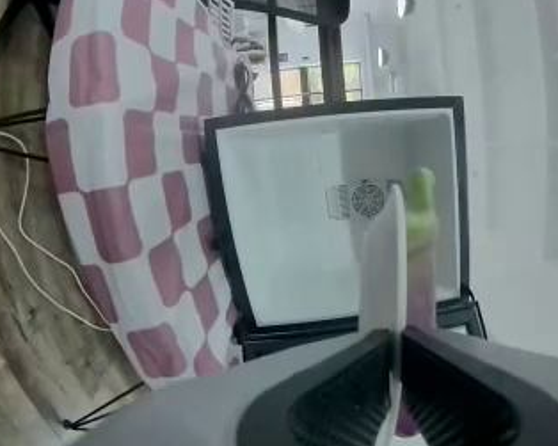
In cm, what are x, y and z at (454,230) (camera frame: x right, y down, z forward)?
(33.5, 1.9, 44.6)

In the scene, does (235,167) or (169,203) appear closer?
(169,203)

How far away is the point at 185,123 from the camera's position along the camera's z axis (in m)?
0.49

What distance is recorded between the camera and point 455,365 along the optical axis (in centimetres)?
6.5

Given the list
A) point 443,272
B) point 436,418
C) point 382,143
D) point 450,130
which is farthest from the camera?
point 382,143

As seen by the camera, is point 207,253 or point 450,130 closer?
point 450,130

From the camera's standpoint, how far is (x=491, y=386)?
0.164ft

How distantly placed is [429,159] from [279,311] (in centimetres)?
46.8

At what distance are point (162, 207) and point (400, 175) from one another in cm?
53.2

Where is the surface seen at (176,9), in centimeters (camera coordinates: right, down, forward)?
(-21.6, -37.2, 42.9)

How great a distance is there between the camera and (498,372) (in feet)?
0.18

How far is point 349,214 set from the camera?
68.8 centimetres

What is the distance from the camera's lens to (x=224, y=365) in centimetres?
50.2

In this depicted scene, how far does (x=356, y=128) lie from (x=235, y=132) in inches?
12.08

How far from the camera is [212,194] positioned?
1.769 ft

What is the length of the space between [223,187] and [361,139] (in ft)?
1.16

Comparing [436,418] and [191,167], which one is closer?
[436,418]

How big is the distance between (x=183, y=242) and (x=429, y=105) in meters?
0.49

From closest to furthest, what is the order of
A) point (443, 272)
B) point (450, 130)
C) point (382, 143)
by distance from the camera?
point (450, 130)
point (443, 272)
point (382, 143)

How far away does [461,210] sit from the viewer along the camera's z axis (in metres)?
0.43

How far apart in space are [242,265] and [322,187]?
282mm

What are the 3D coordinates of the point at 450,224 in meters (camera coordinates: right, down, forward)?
(0.331, 0.008, 0.453)

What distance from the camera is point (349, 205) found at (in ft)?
2.24
